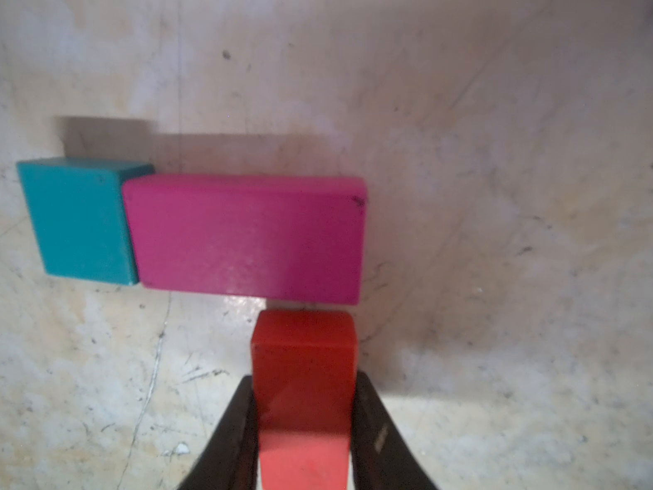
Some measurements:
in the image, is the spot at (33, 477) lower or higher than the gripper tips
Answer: lower
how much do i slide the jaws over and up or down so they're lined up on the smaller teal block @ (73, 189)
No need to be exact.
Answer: left by 60 mm, then up by 66 mm
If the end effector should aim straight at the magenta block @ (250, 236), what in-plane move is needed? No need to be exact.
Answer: left by 13 mm, then up by 57 mm
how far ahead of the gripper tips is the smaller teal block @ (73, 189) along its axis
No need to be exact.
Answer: approx. 8 mm
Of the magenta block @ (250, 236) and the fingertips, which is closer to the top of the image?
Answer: the magenta block @ (250, 236)
